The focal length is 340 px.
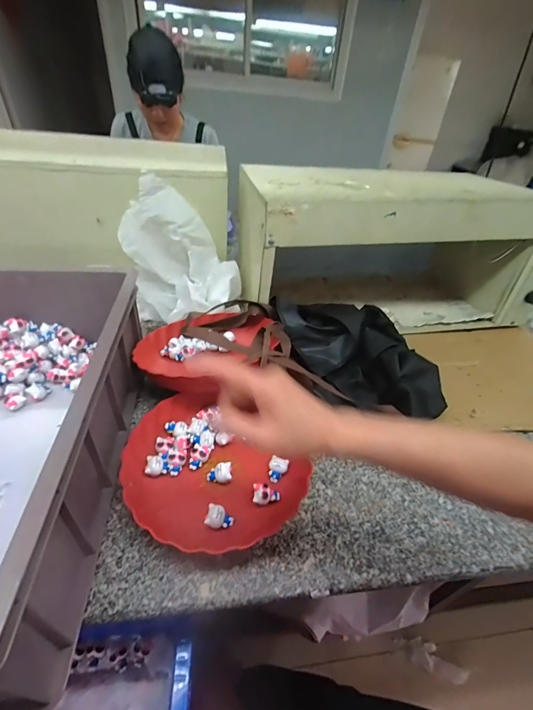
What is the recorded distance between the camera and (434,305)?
84.3 centimetres

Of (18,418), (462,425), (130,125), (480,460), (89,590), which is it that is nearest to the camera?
(480,460)

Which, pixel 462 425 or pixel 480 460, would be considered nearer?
pixel 480 460

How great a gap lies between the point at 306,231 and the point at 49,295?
1.459 feet

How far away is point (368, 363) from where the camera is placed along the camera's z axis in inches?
22.66

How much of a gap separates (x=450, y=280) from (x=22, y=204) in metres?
0.998

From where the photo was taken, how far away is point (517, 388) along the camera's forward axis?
0.643 m

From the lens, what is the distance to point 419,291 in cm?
96.4

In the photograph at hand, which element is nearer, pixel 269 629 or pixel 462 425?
pixel 462 425

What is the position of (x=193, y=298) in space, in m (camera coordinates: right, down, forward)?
(-0.147, -0.114, 0.685)

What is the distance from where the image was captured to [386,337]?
1.854 feet

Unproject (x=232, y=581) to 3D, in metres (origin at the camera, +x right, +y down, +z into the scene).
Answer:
(-0.038, 0.256, 0.386)

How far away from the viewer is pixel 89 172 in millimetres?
666

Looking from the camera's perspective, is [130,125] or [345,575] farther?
[130,125]

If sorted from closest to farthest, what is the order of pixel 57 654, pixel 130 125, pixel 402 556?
pixel 57 654, pixel 402 556, pixel 130 125

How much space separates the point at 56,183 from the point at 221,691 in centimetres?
120.4

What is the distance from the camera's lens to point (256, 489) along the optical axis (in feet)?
1.482

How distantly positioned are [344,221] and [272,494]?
1.484 feet

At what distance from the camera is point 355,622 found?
0.788m

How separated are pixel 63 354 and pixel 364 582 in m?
0.573

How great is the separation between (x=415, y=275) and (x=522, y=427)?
485 millimetres

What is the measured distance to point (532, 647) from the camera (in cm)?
91.5

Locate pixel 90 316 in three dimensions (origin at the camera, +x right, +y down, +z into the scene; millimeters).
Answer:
(-304, -67, 590)
